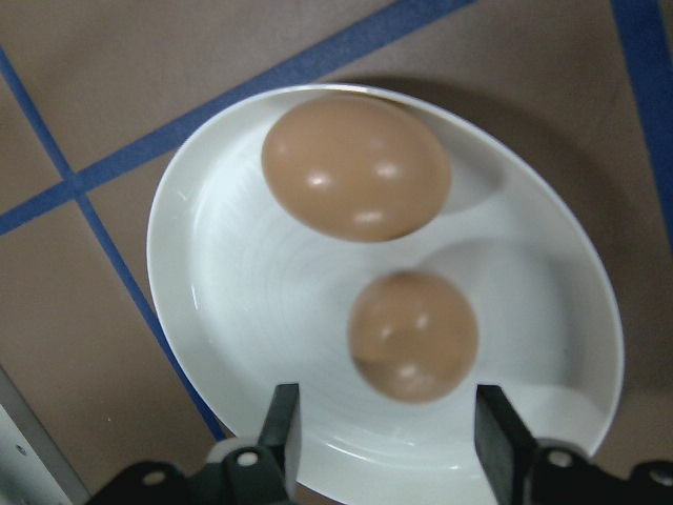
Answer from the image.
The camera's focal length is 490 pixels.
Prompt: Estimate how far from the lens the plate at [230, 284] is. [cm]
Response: 22.4

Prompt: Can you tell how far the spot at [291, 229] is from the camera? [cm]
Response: 19.7

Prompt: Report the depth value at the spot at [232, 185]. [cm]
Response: 19.7

